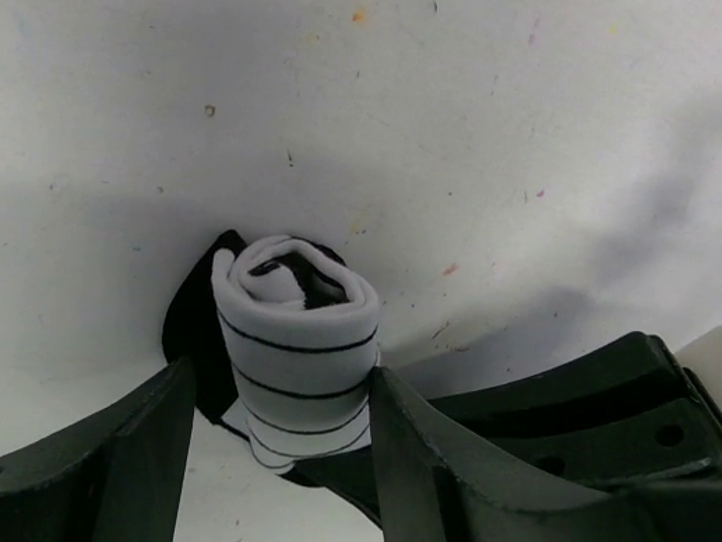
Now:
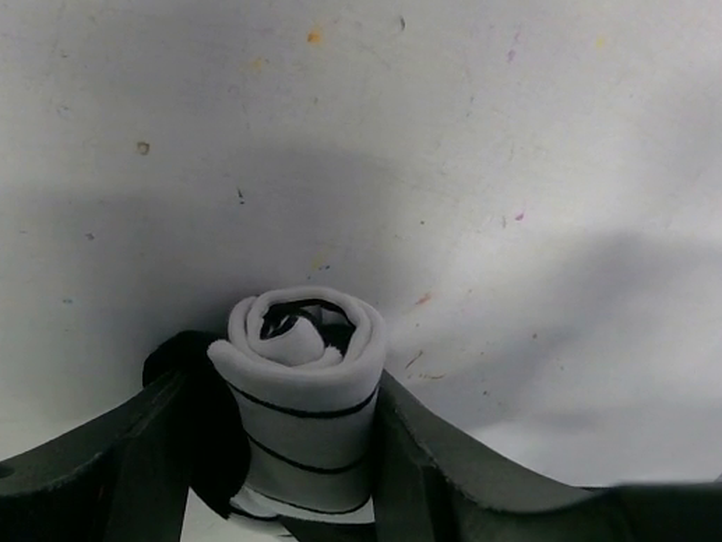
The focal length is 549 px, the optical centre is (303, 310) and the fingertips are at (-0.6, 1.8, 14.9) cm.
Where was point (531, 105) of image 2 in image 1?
[550, 86]
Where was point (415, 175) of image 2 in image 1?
[444, 148]
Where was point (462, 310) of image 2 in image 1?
[487, 283]
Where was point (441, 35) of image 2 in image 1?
[469, 18]
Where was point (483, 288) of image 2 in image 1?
[506, 262]
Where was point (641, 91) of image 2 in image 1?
[653, 76]
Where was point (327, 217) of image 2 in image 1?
[364, 183]
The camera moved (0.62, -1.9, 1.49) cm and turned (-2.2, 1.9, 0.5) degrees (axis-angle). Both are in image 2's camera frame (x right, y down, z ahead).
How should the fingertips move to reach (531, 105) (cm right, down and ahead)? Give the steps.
In image 1: (550, 86)
Lens distortion: small
With the camera's turn undone = (550, 86) rotated by (2.2, -1.9, -0.5) degrees = (530, 62)
Parallax in y = 62 - 105 = -43 px
Pixels from centre = 62 - 310 = -248 px
Depth = (focal length × move down - pixels from centre × move ahead) / parallax = (549 × (-1.9) - (-248) × 1.49) / (-43) = (-1043.1 - (-369.52)) / (-43) = -673.58 / (-43) = 15.7 cm
Right of the camera = (x - centre x) × depth / focal length = (531 - 303) × 15.7 / 549 = 6.5 cm
Down from the camera = (y - centre y) × depth / focal length = (105 - 310) × 15.7 / 549 = -5.9 cm
Offset = (right, down, depth) - fingertips = (6.5, -5.9, 15.7) - (-0.6, 1.8, 14.9) = (7.1, -7.7, 0.8) cm
Is that point where the fingertips would close? no
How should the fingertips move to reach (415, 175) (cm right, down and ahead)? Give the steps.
In image 1: (444, 148)
Lens distortion: small
With the camera's turn undone = (444, 148) rotated by (2.2, -1.9, -0.5) degrees = (425, 125)
Parallax in y = 125 - 175 = -50 px
Pixels from centre = 125 - 310 = -185 px
Depth = (focal length × move down - pixels from centre × move ahead) / parallax = (549 × (-1.9) - (-185) × 1.49) / (-50) = (-1043.1 - (-275.65)) / (-50) = -767.45 / (-50) = 15.3 cm
Right of the camera = (x - centre x) × depth / focal length = (415 - 303) × 15.3 / 549 = 3.1 cm
Down from the camera = (y - centre y) × depth / focal length = (175 - 310) × 15.3 / 549 = -3.8 cm
Offset = (right, down, depth) - fingertips = (3.1, -3.8, 15.3) - (-0.6, 1.8, 14.9) = (3.7, -5.6, 0.4) cm
Is that point where the fingertips would close? no
